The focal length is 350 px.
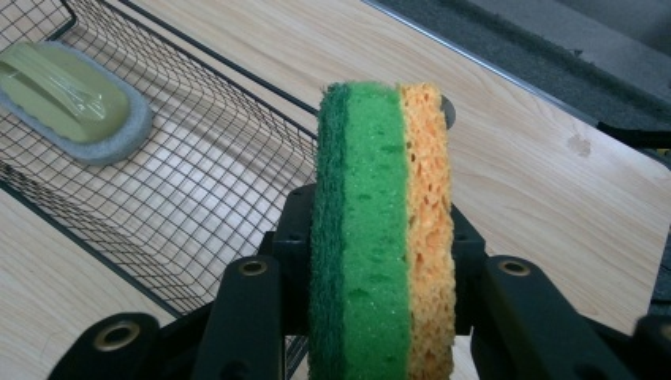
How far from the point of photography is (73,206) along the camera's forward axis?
11.35 inches

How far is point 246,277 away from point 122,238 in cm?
26.7

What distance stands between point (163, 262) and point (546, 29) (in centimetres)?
140.7

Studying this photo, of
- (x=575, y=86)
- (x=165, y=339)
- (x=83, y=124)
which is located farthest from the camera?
(x=575, y=86)

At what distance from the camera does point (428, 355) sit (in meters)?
0.06

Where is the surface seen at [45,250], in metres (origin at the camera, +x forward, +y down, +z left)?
(0.275, 0.050, 0.234)

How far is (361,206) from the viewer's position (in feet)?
0.22

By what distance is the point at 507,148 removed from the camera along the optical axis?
0.34 metres

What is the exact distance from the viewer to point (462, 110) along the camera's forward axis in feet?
1.16

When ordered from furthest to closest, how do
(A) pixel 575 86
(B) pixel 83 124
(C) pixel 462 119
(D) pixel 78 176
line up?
(A) pixel 575 86 > (C) pixel 462 119 > (D) pixel 78 176 > (B) pixel 83 124

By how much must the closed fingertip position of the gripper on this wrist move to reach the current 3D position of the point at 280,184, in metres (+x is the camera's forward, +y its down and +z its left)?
(0.197, -0.011, 0.057)

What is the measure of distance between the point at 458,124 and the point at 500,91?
0.07m

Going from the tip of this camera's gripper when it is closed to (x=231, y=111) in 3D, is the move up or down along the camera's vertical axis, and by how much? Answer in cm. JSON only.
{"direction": "up", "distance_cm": 8.1}

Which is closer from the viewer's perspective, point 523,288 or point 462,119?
point 523,288

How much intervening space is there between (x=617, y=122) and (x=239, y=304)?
139.3 cm

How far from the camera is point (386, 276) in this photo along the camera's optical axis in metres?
0.06

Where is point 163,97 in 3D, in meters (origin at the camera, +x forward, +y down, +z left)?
(0.329, -0.089, 0.164)

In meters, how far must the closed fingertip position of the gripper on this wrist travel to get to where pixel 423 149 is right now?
0.04

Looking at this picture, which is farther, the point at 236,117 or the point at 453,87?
the point at 453,87

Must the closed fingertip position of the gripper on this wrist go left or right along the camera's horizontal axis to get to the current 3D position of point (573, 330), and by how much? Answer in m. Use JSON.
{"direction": "right", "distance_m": 0.029}

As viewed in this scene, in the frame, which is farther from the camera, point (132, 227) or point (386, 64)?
point (386, 64)

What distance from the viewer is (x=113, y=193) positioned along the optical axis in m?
0.29

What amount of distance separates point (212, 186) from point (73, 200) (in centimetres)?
11.6

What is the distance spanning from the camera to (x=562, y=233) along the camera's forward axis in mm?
315

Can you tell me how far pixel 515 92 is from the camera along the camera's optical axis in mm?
366

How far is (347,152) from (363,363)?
1.54 inches

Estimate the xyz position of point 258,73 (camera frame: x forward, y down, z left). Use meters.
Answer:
(0.348, -0.118, 0.077)
